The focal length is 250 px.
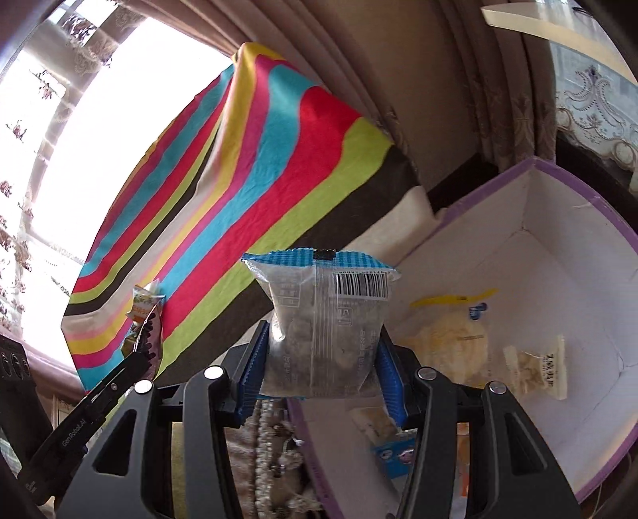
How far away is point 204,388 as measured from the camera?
2.62 inches

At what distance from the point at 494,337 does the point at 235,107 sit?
17.46 inches

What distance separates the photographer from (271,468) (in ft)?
0.411

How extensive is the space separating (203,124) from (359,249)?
0.553 meters

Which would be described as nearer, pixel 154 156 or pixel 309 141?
pixel 309 141

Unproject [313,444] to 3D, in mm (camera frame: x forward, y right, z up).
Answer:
(158, -5, -142)

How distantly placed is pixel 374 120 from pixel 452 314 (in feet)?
1.591

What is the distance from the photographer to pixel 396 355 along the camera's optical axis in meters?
0.089

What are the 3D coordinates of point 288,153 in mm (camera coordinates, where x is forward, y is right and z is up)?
(273, -39, 135)

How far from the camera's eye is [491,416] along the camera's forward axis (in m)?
0.050

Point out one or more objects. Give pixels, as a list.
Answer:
- box (558, 255)

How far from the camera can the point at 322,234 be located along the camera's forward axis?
0.205 metres

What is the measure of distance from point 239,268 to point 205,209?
207mm

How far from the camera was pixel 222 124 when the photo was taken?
0.342 metres

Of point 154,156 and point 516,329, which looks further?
point 154,156

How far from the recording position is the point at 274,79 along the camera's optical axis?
8.83 inches

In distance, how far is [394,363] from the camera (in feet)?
0.273

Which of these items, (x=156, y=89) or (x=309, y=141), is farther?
(x=156, y=89)
